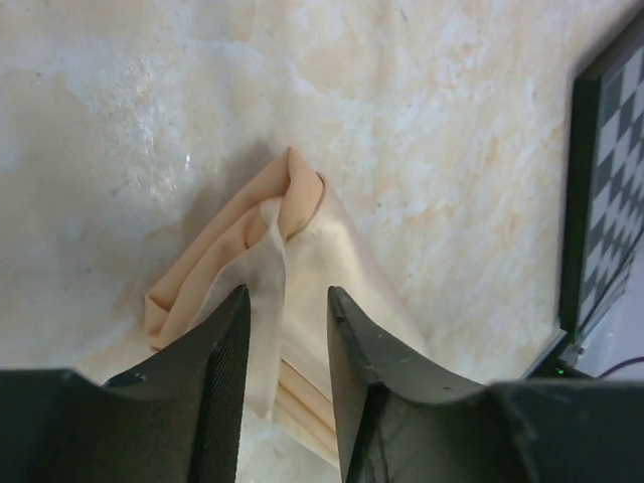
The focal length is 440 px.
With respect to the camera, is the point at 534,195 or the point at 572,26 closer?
the point at 572,26

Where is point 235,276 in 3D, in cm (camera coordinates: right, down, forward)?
(-2.9, 1.1, 14.2)

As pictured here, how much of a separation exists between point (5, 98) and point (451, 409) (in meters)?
0.119

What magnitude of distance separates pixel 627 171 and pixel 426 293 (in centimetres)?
30.7

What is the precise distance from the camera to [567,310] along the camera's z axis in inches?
19.58

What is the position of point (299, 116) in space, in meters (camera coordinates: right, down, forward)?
(-0.009, -0.048, 0.166)

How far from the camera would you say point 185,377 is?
7.1cm

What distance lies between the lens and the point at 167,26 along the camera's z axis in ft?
0.401

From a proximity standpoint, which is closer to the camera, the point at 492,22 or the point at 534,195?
the point at 492,22

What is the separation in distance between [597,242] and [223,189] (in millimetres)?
433

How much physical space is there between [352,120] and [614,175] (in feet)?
1.146

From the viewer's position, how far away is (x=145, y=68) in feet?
0.398

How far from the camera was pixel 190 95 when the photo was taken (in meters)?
0.133

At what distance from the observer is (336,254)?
6.87 inches

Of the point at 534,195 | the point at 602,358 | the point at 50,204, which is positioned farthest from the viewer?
the point at 602,358

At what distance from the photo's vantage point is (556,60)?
0.315 metres

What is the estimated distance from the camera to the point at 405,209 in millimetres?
236

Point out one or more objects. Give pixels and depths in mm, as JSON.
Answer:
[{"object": "tan-orange napkin", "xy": [312, 253], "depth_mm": 167}]
